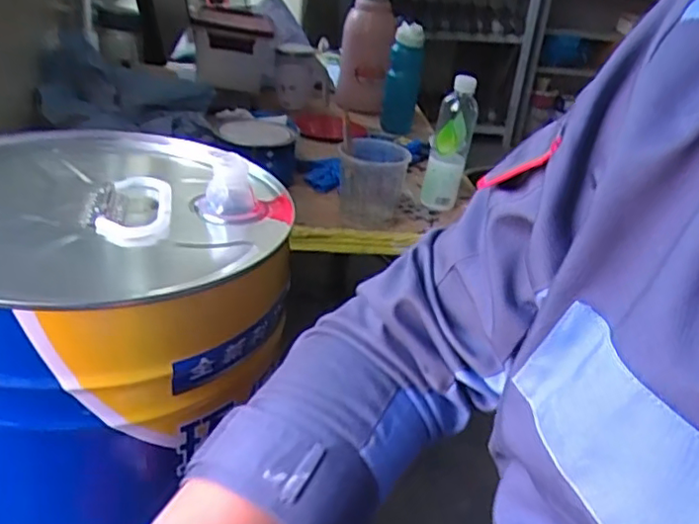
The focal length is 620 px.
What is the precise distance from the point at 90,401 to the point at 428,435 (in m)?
0.188

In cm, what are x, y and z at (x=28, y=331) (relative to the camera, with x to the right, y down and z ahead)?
(-15.9, 3.5, 31.6)

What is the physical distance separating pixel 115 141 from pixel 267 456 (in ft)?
1.099

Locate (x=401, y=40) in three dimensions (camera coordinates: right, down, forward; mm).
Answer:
(103, -433, 1194)

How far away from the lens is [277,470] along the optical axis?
0.946ft

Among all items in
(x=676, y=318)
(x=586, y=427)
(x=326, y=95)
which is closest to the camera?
(x=676, y=318)

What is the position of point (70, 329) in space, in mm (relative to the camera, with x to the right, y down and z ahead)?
(-141, 34, 322)

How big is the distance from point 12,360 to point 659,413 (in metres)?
0.303

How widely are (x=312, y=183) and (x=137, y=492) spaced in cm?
71.9

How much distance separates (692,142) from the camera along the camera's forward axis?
8.19 inches

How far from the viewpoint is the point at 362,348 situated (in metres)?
0.329

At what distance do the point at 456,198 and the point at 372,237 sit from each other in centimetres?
17.5

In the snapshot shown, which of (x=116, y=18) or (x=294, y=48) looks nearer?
(x=116, y=18)

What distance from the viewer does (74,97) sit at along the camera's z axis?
103.7cm

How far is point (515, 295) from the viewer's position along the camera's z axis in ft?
0.949

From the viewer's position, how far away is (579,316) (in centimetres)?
24.4

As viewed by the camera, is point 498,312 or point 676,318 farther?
point 498,312

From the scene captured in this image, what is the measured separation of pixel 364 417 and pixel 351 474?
2.8 cm

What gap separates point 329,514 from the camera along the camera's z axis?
0.945 ft

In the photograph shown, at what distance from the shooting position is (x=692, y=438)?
203mm

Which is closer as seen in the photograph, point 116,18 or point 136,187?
point 136,187

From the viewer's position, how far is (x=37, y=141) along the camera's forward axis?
0.497 m

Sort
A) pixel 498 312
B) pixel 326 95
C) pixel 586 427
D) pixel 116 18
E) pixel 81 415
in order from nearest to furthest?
1. pixel 586 427
2. pixel 498 312
3. pixel 81 415
4. pixel 116 18
5. pixel 326 95
